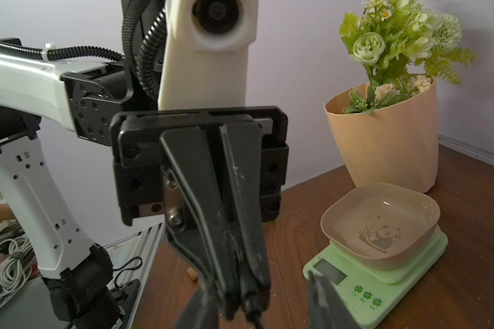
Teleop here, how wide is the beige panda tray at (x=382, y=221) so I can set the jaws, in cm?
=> Roughly 13.7 cm.
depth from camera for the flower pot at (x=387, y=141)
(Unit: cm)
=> Around 47.9 cm.
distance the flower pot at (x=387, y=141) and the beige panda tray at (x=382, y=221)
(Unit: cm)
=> About 12.2 cm, straight-line.
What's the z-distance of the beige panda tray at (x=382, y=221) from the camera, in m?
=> 0.440 m, roughly.
